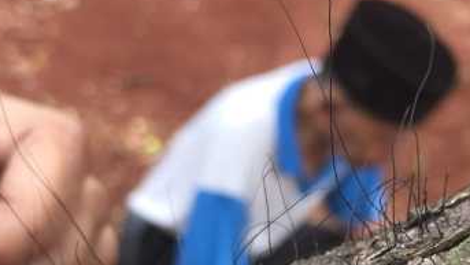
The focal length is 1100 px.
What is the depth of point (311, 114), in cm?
207.4
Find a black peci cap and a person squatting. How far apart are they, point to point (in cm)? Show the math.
Black peci cap: pixel (391, 62), depth: about 170.1 cm
Person squatting: pixel (284, 159), depth: about 202.0 cm
Gap in the image plane: about 19.7 cm
Depth gap = 202.0 - 170.1 = 31.9 cm
Distance = sqrt(gap in the image plane^2 + depth gap^2) = sqrt(19.7^2 + 31.9^2) = 37.5 cm
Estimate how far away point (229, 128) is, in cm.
210.1
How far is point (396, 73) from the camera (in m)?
1.71
